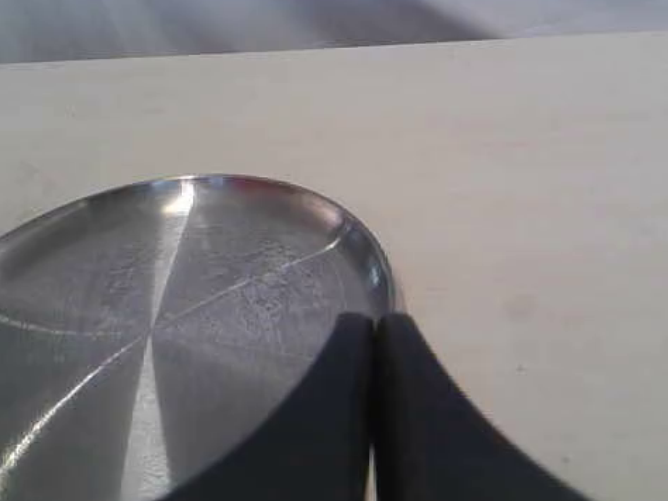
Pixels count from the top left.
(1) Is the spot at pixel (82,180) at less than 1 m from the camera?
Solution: yes
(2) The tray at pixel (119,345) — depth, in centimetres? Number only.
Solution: 38.6
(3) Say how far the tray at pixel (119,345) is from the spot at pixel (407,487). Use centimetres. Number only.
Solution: 34.1
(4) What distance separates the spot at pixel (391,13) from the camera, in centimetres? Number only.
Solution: 93.0
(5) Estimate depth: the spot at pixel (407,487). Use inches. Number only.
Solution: 2.7
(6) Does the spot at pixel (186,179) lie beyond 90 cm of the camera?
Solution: no
